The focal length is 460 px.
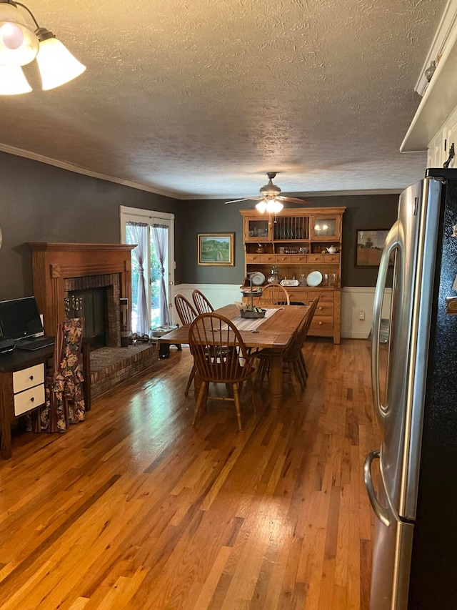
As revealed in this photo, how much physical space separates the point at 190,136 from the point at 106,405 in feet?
8.27

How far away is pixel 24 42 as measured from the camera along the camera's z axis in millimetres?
1347

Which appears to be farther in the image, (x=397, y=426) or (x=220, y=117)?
(x=220, y=117)

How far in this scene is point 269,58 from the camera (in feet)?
7.04

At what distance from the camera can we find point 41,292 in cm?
443

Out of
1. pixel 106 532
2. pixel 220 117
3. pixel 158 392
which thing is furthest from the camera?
pixel 158 392

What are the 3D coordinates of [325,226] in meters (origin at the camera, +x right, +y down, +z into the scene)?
(1.53, -1.24, 7.34)

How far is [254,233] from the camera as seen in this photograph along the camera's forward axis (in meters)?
7.70

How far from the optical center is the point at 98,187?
5598mm

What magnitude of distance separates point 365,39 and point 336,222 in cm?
541

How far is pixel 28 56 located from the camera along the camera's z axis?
1.38 meters

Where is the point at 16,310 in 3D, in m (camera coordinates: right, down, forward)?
(-1.87, 0.05, 4.07)

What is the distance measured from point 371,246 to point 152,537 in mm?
6106

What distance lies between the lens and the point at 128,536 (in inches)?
93.9

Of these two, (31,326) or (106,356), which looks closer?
(31,326)

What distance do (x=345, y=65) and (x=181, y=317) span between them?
3283mm

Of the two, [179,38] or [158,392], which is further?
[158,392]

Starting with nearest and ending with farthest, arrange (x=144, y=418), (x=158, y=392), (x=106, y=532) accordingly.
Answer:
1. (x=106, y=532)
2. (x=144, y=418)
3. (x=158, y=392)

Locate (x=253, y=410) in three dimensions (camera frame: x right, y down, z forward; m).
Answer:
(0.23, 0.96, 4.24)

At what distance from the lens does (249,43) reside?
6.56ft

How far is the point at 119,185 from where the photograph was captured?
607 cm

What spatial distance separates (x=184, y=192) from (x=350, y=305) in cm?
327

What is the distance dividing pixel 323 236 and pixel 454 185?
6.22 meters
